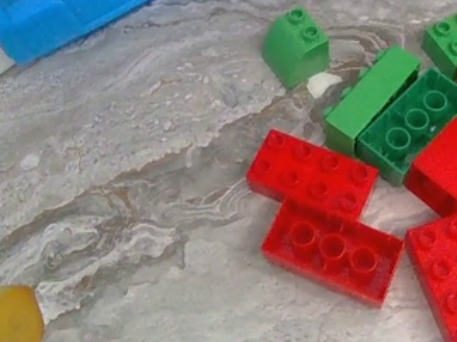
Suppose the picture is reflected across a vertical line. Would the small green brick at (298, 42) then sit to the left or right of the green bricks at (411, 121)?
right
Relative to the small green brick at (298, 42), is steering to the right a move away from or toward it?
toward
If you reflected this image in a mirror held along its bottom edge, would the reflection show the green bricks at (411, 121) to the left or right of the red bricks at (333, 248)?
right
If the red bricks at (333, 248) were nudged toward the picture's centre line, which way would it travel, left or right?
left
